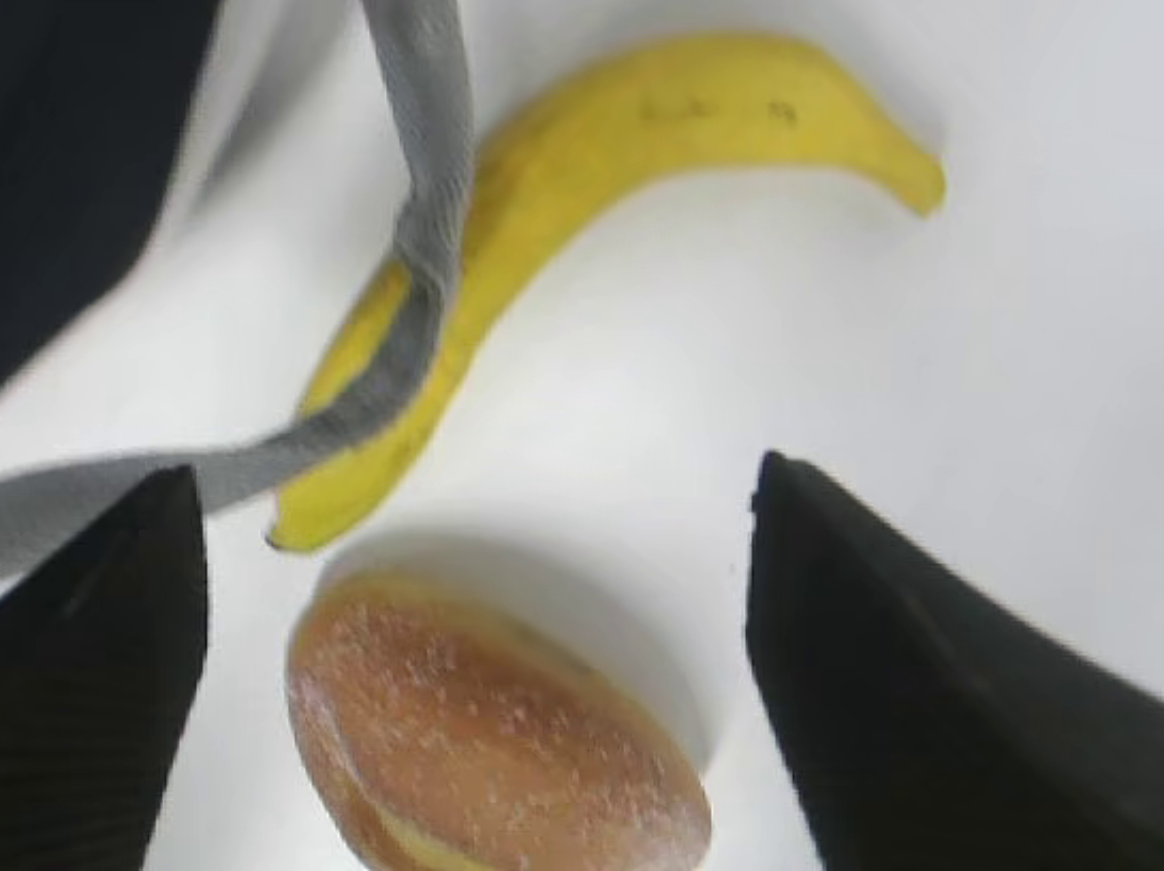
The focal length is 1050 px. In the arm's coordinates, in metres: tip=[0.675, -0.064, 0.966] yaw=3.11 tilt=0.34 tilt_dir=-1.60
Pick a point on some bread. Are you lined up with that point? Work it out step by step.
Bread: at (464, 748)
Going straight down, the gripper lands at: (463, 362)
Offset right in the picture ≈ 0.000 m
Offset up in the picture ≈ -0.082 m
Picture right, in the arm's axes = (cos(yaw), sin(yaw)) = (cos(3.11), sin(3.11)) = (-1.000, 0.032)
Picture up, in the arm's axes = (-sin(yaw), cos(yaw)) = (-0.032, -1.000)
Move = offset right × picture right + offset up × picture up = 0.000 × (-1.000, 0.032) + (-0.082) × (-0.032, -1.000) = (0.003, 0.082) m
New position = tip + move = (0.675, -0.064) + (0.003, 0.082) = (0.678, 0.018) m
Distance to move = √(0.003² + 0.082²) = 0.082 m
Lined up (within 0.02 m)? 0.082 ≥ 0.02, so no
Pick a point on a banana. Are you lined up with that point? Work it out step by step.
Banana: at (667, 107)
Going straight down, the gripper lands at: (463, 362)
Offset right in the picture ≈ 0.052 m
Offset up in the picture ≈ 0.067 m
Picture right, in the arm's axes = (cos(yaw), sin(yaw)) = (cos(3.11), sin(3.11)) = (-1.000, 0.032)
Picture up, in the arm's axes = (-sin(yaw), cos(yaw)) = (-0.032, -1.000)
Move = offset right × picture right + offset up × picture up = 0.052 × (-1.000, 0.032) + 0.067 × (-0.032, -1.000) = (-0.054, -0.065) m
New position = tip + move = (0.675, -0.064) + (-0.054, -0.065) = (0.621, -0.129) m
Distance to move = √((-0.054)² + (-0.065)²) = 0.085 m
Lined up (within 0.02 m)? 0.085 ≥ 0.02, so no
